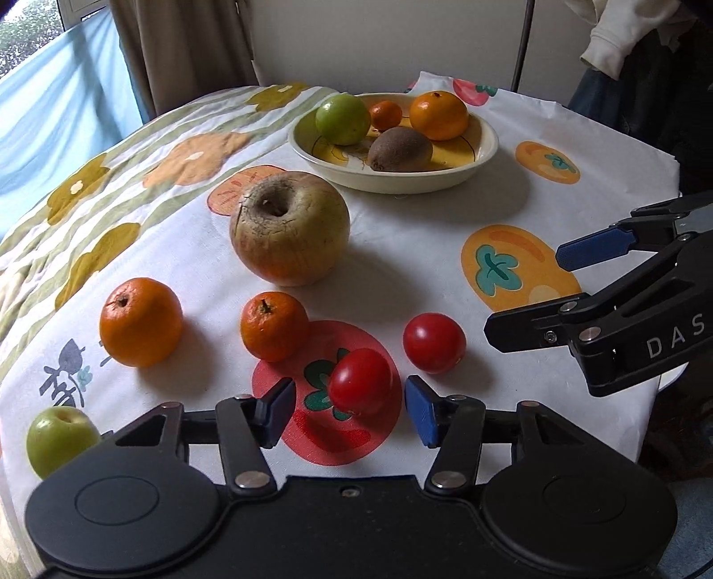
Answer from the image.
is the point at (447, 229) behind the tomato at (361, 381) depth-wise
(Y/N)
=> Y
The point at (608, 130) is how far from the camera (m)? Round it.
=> Looks like 0.26 meters.
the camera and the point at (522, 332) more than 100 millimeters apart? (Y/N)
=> Y
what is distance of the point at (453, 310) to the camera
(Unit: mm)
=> About 198 millimeters.
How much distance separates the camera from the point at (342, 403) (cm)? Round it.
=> 15 centimeters.
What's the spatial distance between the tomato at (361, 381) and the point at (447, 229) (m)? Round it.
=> My estimate is 0.15 meters.
